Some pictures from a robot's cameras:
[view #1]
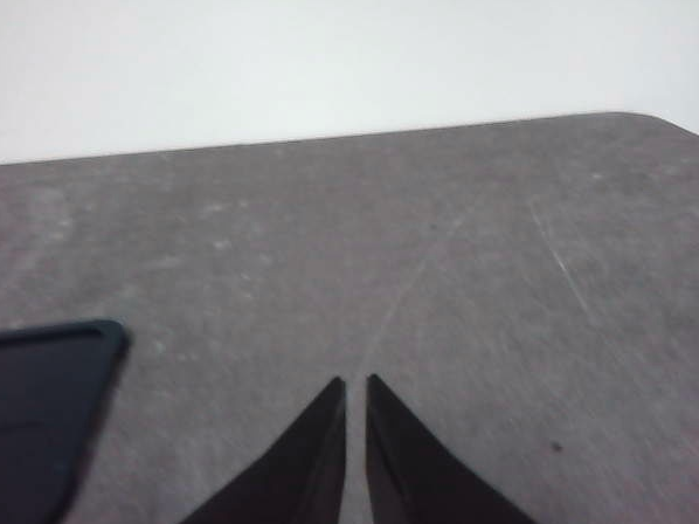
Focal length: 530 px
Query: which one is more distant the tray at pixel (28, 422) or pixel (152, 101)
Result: pixel (152, 101)
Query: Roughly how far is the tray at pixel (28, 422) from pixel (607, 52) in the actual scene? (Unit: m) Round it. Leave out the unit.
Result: 0.74
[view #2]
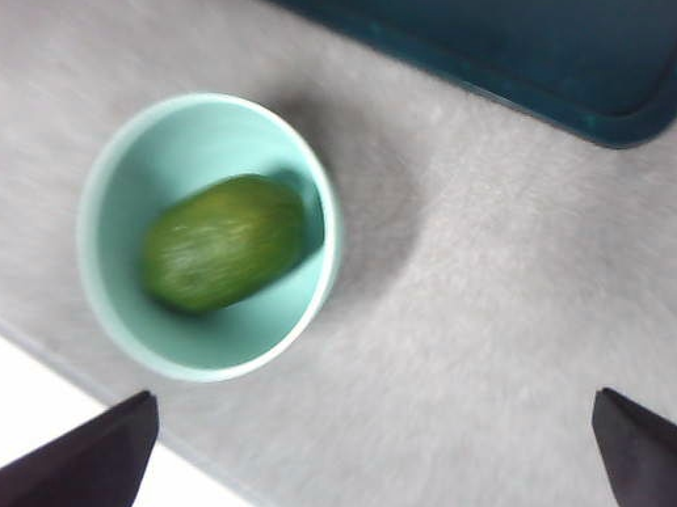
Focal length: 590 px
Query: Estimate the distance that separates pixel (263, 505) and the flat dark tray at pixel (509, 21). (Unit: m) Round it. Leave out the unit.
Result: 0.27
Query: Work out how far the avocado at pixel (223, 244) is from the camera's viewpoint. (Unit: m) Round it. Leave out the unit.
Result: 0.26
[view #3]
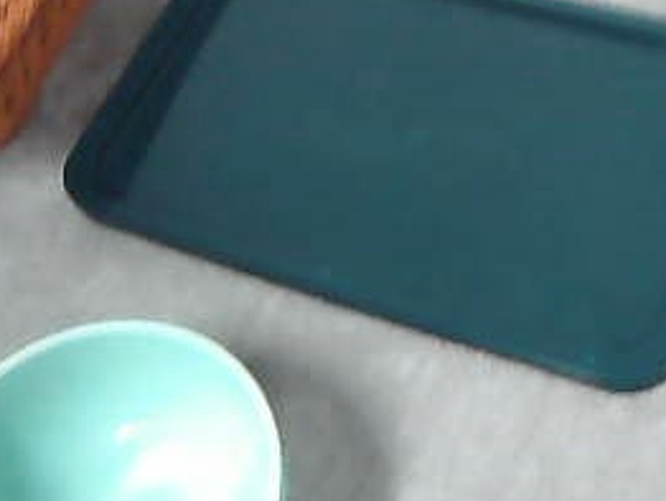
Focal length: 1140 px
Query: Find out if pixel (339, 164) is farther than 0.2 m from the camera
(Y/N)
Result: Y.
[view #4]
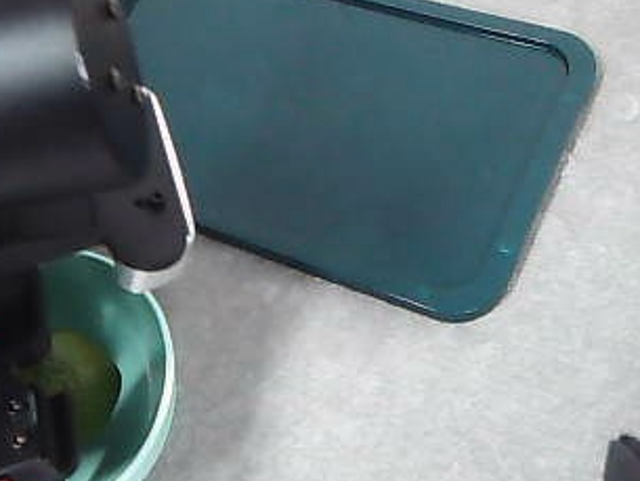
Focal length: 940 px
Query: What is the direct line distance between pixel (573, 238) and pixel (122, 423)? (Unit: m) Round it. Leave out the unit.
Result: 0.21
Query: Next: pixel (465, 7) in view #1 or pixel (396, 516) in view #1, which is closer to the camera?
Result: pixel (396, 516) in view #1
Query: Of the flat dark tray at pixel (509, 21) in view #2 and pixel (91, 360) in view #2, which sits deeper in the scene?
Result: pixel (91, 360) in view #2
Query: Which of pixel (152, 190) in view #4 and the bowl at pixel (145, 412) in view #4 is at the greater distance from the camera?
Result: bowl at pixel (145, 412) in view #4
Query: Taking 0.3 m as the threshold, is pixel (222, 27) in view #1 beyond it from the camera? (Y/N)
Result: Y.
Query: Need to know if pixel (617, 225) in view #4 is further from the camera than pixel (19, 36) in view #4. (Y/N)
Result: Y.
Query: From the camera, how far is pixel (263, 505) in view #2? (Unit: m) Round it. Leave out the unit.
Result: 0.31
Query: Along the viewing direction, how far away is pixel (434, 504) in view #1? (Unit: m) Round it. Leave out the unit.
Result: 0.07
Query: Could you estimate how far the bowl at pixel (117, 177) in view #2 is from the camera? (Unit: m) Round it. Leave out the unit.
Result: 0.28
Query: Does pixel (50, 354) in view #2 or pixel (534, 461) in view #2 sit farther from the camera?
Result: pixel (50, 354) in view #2
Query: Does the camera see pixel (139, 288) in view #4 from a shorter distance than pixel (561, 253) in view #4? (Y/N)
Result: Y.
